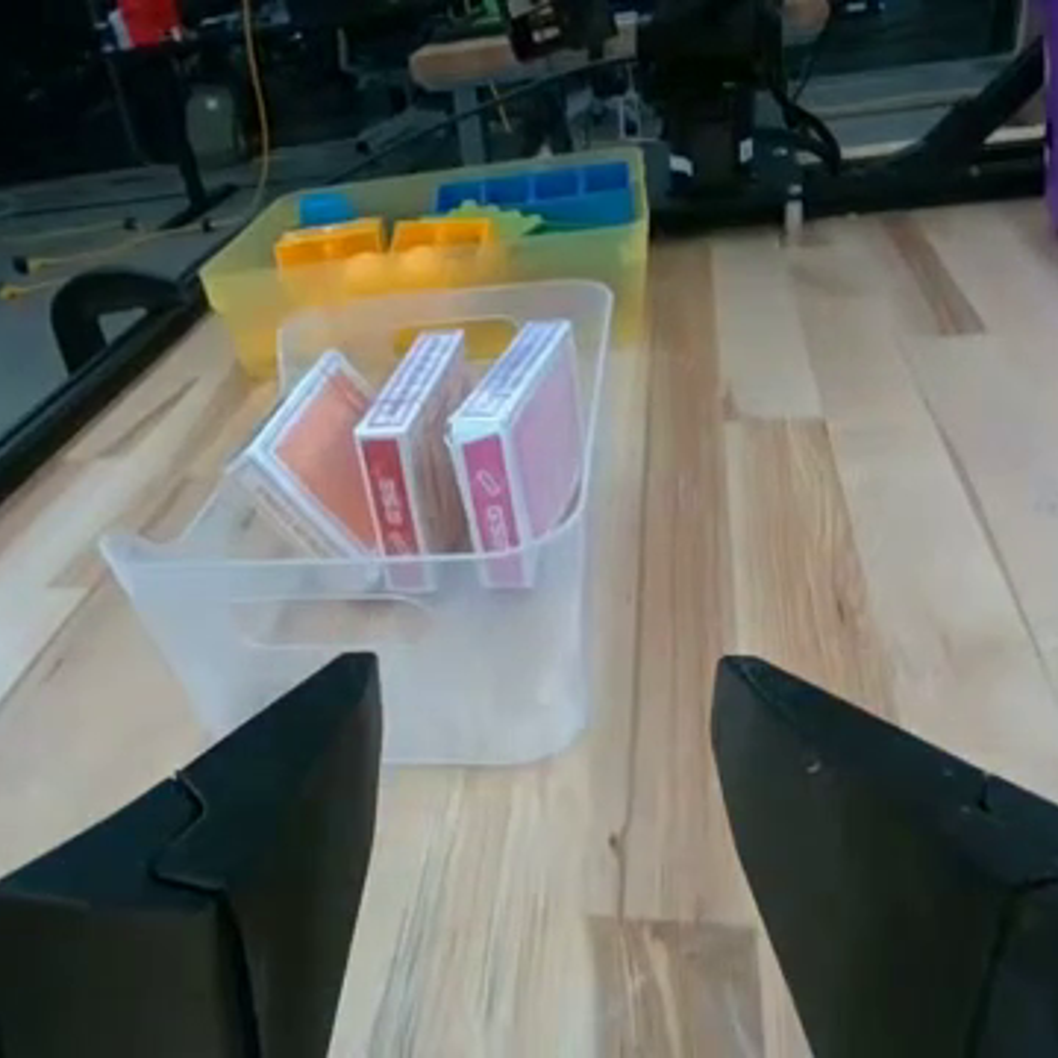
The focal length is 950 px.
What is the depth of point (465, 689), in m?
0.267
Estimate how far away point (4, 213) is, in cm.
529.7
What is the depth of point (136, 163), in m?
5.303
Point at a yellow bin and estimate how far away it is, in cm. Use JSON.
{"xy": [260, 292], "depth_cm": 53.0}
